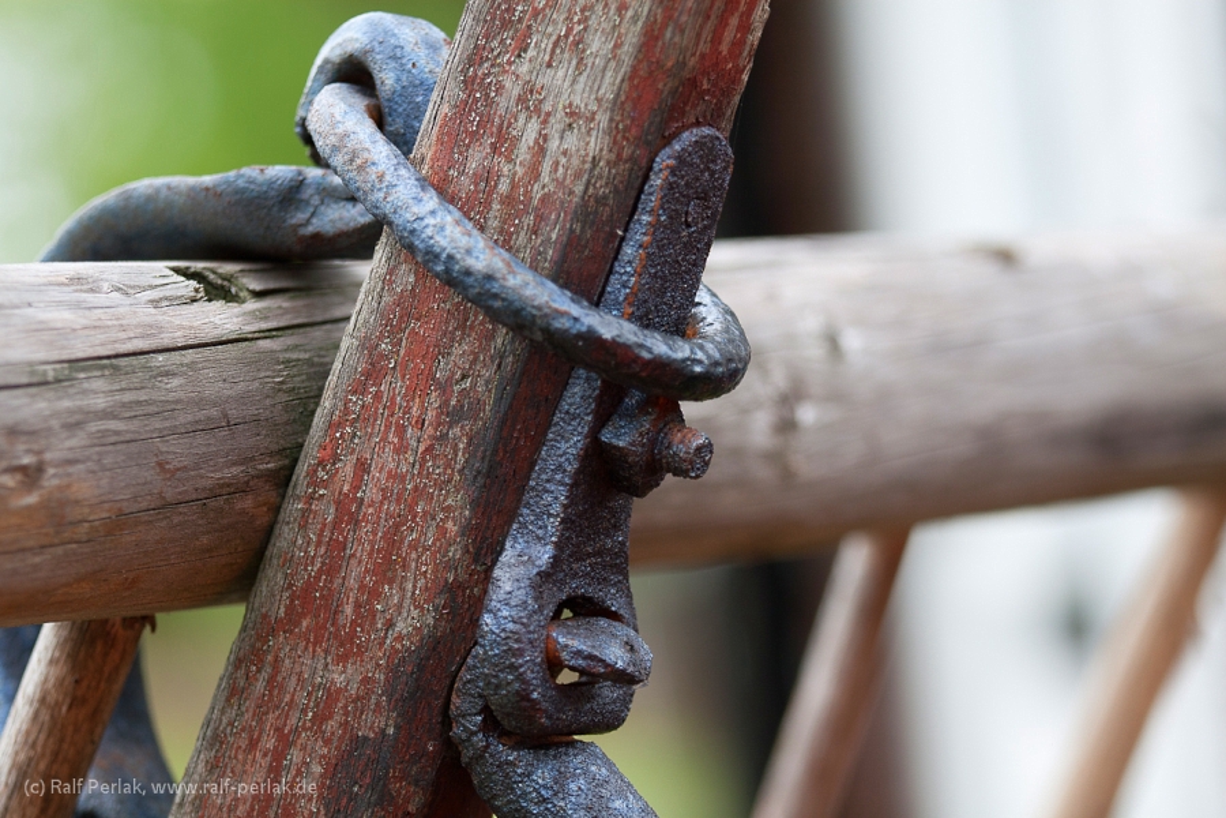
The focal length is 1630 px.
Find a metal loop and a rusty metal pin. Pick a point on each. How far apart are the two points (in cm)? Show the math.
Metal loop: at (511, 276), depth ≈ 31.4 cm
Rusty metal pin: at (598, 649), depth ≈ 33.9 cm
Gap across the image ≈ 7.7 cm
Depth gap = 33.9 − 31.4 = 2.5 cm
Distance = √(gap across the image² + depth gap²) = √(7.7² + 2.5²) = 8.1 cm
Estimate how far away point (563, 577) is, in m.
0.345
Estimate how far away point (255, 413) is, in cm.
37.2
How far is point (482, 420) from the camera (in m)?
0.342
